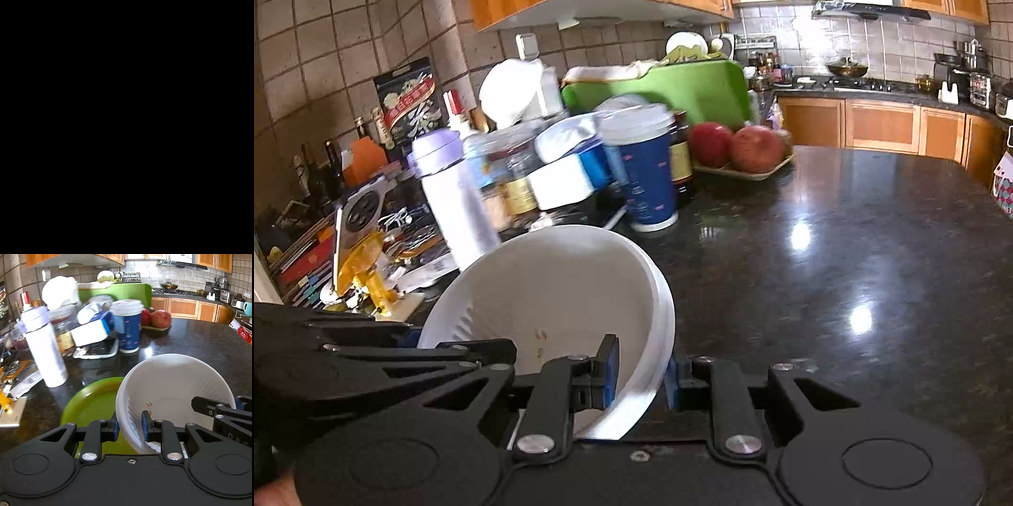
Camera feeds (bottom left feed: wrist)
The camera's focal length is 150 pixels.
1. The white bottle near 44,347 vs the blue paper cup near 128,327, which is nearer the lens?
Pretty sure it's the white bottle.
2. Say the depth of the spot at pixel 66,265.
I'd say 31.2 in.
3. Depth check: which is nearer the camera, the spot at pixel 219,420 or the green plate near 92,403?
The spot at pixel 219,420 is nearer the lens.
4. Does the gap between the lens and the spot at pixel 108,446 exceed 5 in?
yes
5. Can you measure the green plate near 92,403 to the white bottle near 44,347?
I get 6.3 in.
6. Please compare the spot at pixel 156,292 and the spot at pixel 202,343 and say which is nearer to the camera.
Going with the spot at pixel 202,343.
7. Tell me if the spot at pixel 231,280 is beyond 200 in from the camera.
no
